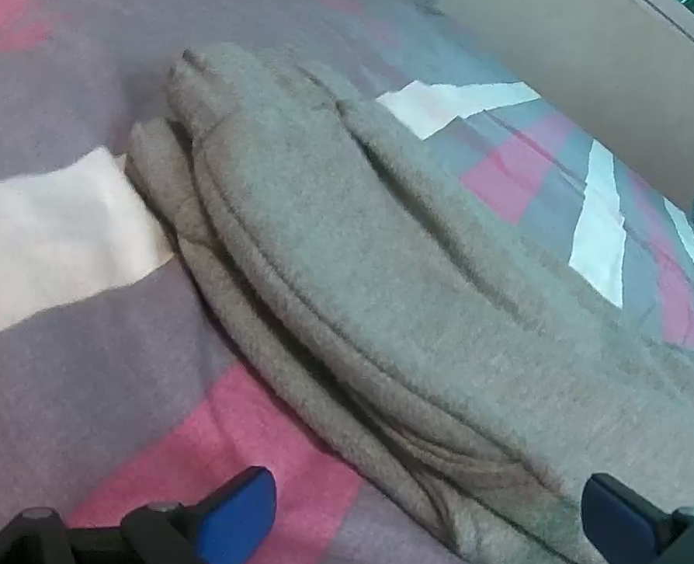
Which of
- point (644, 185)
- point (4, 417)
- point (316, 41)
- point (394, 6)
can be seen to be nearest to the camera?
point (4, 417)

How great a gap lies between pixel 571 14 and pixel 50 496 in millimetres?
1741

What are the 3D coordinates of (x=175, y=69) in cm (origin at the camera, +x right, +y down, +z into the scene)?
(-6.5, -7.9, 19.8)

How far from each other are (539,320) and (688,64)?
1605 millimetres

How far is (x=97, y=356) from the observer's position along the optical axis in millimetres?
140

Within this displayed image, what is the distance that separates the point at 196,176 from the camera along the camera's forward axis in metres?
0.187

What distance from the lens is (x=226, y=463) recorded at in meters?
0.138

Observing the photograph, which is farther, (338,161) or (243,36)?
(243,36)

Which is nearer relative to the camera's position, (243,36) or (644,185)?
(243,36)

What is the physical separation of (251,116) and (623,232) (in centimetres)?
47.6

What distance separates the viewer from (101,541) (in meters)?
0.086

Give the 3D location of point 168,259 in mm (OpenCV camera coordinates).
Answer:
(-59, -8, 184)

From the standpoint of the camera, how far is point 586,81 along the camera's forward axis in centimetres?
151.7

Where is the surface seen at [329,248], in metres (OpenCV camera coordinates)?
(-0.006, -0.011, 0.193)

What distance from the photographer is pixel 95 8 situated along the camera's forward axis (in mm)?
292

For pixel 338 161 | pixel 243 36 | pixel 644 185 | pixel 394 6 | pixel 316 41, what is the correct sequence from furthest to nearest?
1. pixel 644 185
2. pixel 394 6
3. pixel 316 41
4. pixel 243 36
5. pixel 338 161

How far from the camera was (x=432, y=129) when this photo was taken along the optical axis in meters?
0.458

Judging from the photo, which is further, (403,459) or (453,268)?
(453,268)

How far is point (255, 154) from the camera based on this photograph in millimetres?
187

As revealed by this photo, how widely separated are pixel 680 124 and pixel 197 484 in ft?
5.743

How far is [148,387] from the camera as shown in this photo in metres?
0.143

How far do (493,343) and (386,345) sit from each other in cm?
6.5

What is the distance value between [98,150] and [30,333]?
0.308 ft
